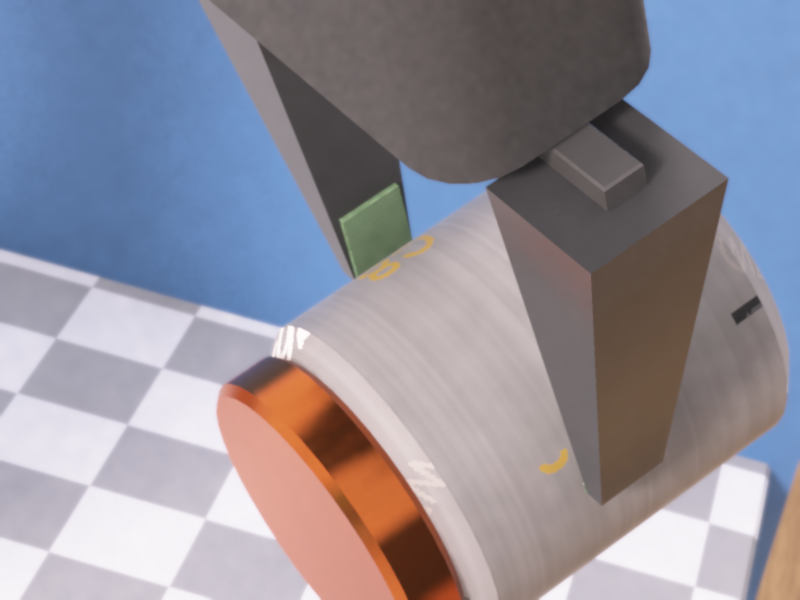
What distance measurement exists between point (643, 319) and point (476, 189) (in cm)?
56.1

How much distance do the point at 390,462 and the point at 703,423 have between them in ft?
0.24

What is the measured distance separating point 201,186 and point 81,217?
5.7 cm

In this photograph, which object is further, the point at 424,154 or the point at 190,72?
the point at 190,72

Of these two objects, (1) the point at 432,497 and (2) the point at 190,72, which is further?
(2) the point at 190,72

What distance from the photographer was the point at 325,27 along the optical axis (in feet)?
1.52

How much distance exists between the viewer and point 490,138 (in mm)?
456

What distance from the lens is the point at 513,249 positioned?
48.2cm

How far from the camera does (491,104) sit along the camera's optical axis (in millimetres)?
450

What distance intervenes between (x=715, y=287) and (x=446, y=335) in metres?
0.06

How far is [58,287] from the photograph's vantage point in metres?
1.09

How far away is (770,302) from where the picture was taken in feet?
1.86

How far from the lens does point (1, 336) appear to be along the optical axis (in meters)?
1.05

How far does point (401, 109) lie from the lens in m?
0.46

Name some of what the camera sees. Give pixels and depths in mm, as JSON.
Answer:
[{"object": "jar", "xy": [467, 426], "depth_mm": 538}]

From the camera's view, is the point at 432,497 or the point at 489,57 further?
the point at 432,497

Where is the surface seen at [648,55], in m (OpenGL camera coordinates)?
(0.045, 0.044, -0.474)

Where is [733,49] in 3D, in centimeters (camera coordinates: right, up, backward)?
(12.7, 9.5, -99.1)
